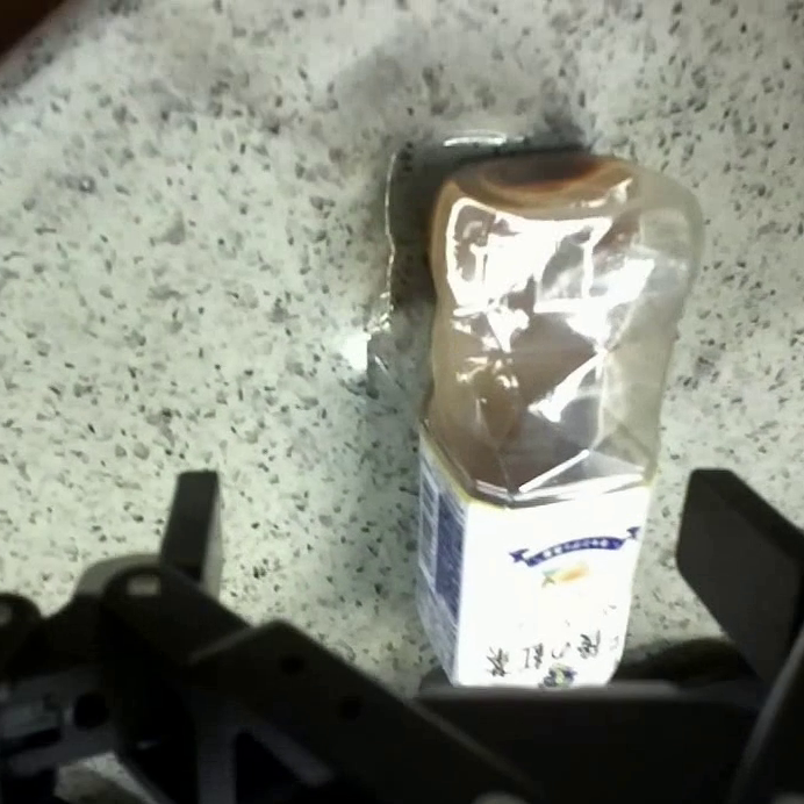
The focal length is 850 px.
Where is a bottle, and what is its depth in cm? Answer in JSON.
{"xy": [567, 230], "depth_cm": 20.8}
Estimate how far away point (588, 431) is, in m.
0.227
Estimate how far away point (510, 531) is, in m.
0.232
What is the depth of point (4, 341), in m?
0.238
